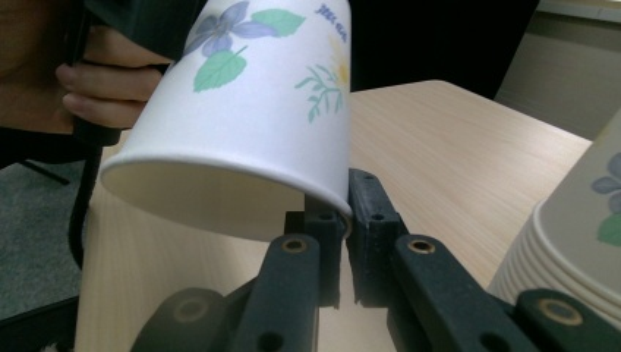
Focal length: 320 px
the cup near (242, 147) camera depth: 7.2 centimeters.
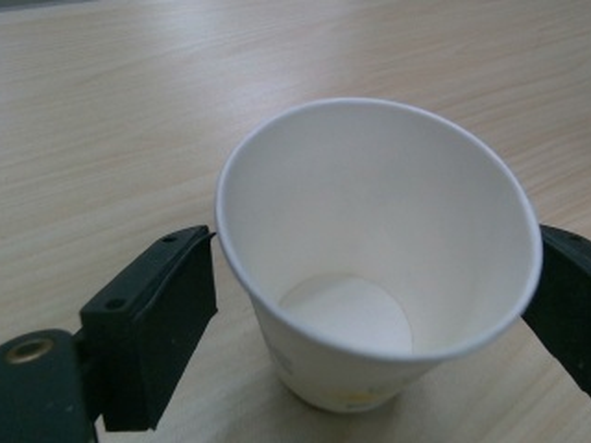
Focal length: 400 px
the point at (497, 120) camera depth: 24.3 centimeters.
